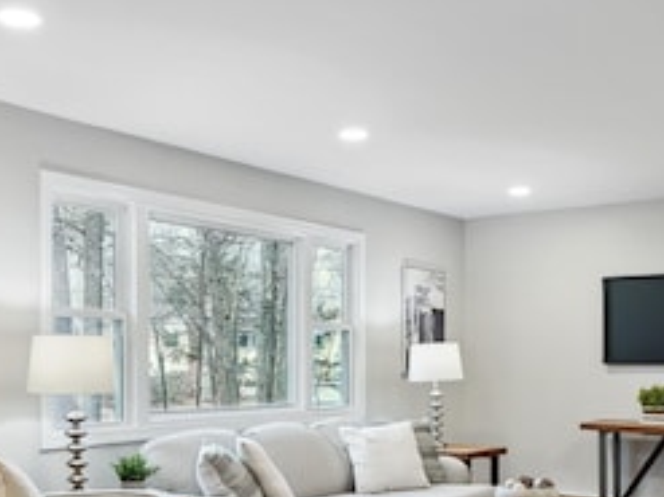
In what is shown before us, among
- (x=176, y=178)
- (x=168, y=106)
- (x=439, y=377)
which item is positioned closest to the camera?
(x=168, y=106)

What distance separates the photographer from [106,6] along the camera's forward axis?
10.4 ft

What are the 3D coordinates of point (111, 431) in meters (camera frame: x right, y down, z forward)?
(-1.09, 0.91, 4.50)

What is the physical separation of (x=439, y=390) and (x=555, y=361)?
0.94 m

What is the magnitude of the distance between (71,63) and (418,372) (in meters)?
3.35

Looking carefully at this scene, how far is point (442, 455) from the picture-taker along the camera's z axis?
5.72 m

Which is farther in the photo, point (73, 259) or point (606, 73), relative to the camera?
point (73, 259)

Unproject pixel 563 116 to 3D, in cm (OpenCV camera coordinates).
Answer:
(110, -61, 447)

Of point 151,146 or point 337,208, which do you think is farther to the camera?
point 337,208

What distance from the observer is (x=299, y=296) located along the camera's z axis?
5856 mm

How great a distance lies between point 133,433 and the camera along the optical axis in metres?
4.59

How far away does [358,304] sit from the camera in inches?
247

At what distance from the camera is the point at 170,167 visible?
16.6 feet

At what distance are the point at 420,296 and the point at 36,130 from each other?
3344 mm

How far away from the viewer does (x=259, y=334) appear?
18.4ft

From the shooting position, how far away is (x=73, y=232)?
4.61 meters

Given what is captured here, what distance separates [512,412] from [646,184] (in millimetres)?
2068

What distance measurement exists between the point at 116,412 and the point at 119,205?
105cm

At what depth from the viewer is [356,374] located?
625 centimetres

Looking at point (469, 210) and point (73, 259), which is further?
point (469, 210)

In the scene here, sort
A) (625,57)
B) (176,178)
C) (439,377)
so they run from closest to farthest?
(625,57), (176,178), (439,377)

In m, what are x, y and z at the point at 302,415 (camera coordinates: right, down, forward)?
(-0.19, 1.07, 5.77)

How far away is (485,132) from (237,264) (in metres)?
1.67
